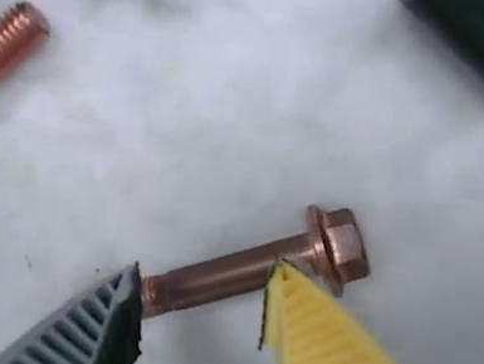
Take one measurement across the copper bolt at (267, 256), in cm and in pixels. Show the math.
True size ≈ 4.1 cm
Opposite edges: (176, 268), (364, 245)
Apparent size = √((364 − 176)² + (268 − 245)²) = 189 px
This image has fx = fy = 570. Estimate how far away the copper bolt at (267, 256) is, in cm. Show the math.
Distance from the camera = focal length × true size / apparent size = 570 × 4.1 / 189 = 12.4 cm
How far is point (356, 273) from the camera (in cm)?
12.1
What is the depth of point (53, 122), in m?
0.120
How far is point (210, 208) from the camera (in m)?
0.123
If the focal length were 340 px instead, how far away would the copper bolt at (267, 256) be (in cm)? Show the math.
Distance from the camera = focal length × true size / apparent size = 340 × 4.1 / 189 = 7.4 cm
